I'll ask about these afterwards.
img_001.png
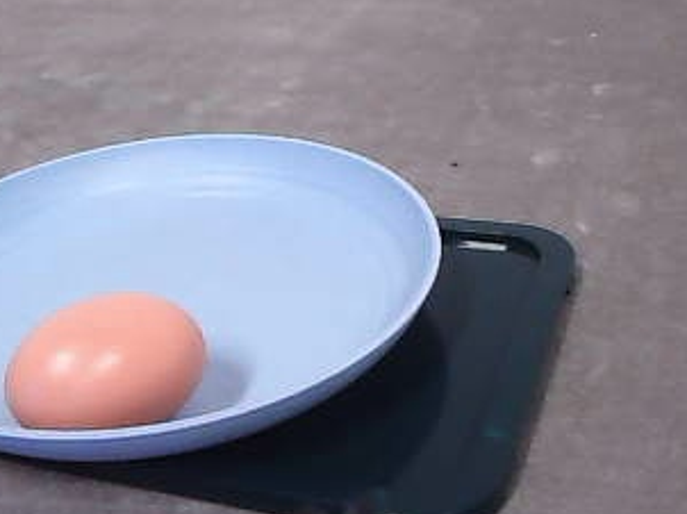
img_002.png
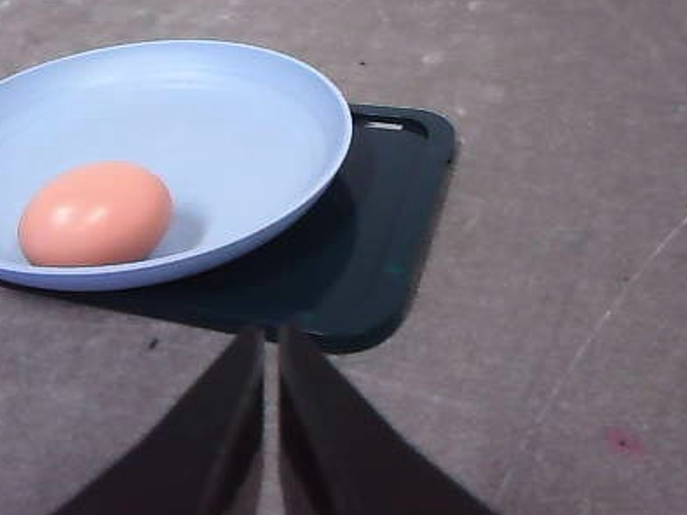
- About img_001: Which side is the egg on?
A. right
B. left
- B. left
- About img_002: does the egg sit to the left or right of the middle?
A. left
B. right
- A. left
